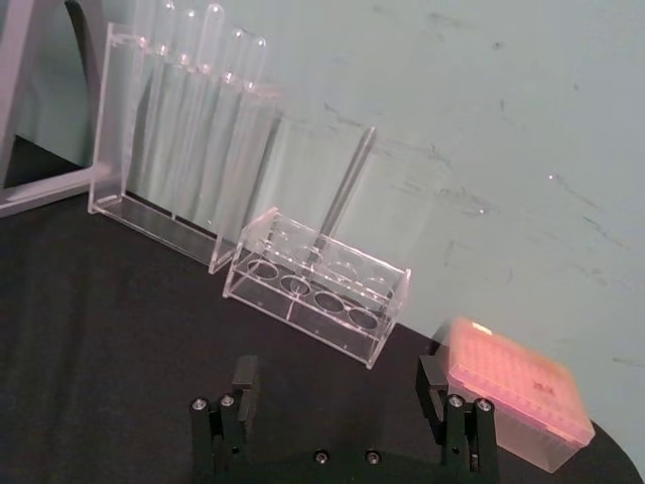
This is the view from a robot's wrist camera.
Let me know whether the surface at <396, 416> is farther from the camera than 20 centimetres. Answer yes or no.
yes
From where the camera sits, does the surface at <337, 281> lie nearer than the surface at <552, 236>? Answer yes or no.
no
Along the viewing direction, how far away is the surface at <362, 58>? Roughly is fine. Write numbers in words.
thirty-six centimetres
